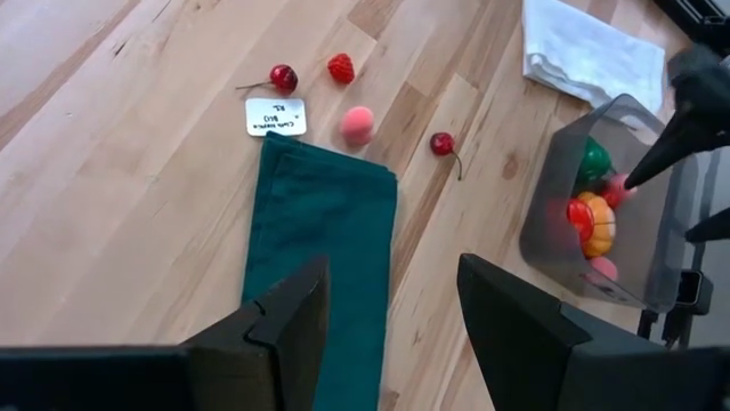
Operator: How far back from the lens is point x=499, y=82 (mm)? Digits only.
Robot: 429
Operator: How far back from the lens is the pink ball near x=359, y=123 (mm)? Digits only.
Robot: 324
Operator: How far back from the lens is the dark green cloth near x=324, y=211 (mm)? Digits only.
Robot: 318
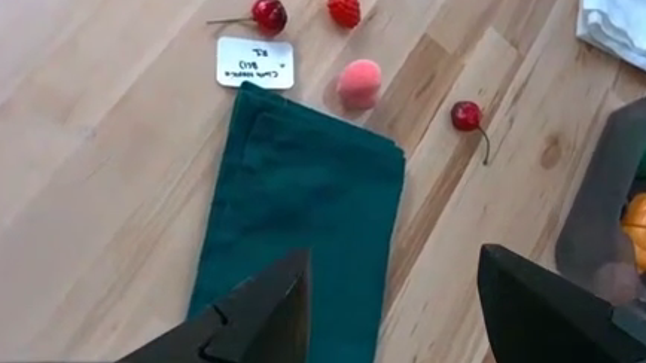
Operator: How far back from the lens is the dark green cloth near x=298, y=225 (mm)? Digits only.
Robot: 317
Operator: How far back from the lens is point x=447, y=142 (mm)? Digits only.
Robot: 373
Operator: How far back from the lens is the white tag near x=255, y=60 (mm)? Digits only.
Robot: 329
